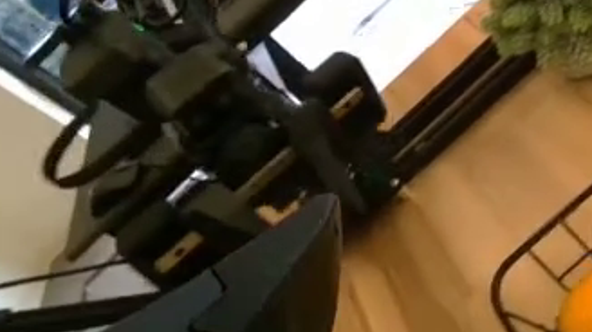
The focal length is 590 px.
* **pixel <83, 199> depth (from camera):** 111 centimeters
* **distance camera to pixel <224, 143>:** 38 centimeters
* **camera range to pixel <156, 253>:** 37 centimeters
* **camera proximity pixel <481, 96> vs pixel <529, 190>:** Pixel <529, 190>
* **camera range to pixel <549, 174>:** 49 centimeters
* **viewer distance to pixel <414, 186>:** 61 centimeters
